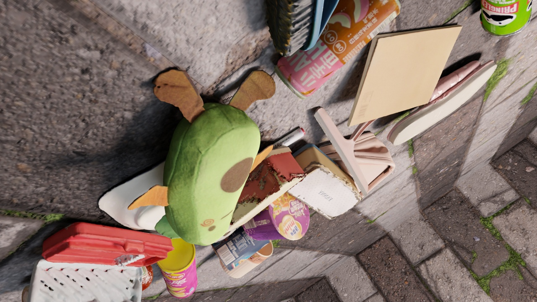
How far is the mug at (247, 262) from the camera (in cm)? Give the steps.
Edges: (223, 269), (273, 250)
Real size across the line of sight ≈ 12.7 cm
Size in pixels = sqrt((273 - 223)^2 + (269 - 250)^2) = 53 px
Focal length ≈ 380 px
Depth = focal length * real size / size in pixels = 380 * 12.7 / 53 = 91.1 cm
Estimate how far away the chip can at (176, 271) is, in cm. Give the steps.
Edges: (175, 238), (179, 298)
Real size across the line of sight ≈ 12.2 cm
Size in pixels = sqrt((179 - 175)^2 + (298 - 238)^2) = 60 px
Depth = focal length * real size / size in pixels = 380 * 12.2 / 60 = 77.3 cm
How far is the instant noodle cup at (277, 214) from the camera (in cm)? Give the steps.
Edges: (243, 225), (309, 225)
Real size across the line of sight ≈ 12.7 cm
Size in pixels = 309 - 243 = 66 px
Depth = focal length * real size / size in pixels = 380 * 12.7 / 66 = 73.1 cm
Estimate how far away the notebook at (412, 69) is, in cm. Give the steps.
Edges: (347, 124), (461, 26)
Real size across the line of sight ≈ 24.4 cm
Size in pixels = sqrt((461 - 347)^2 + (124 - 26)^2) = 150 px
Depth = focal length * real size / size in pixels = 380 * 24.4 / 150 = 61.8 cm
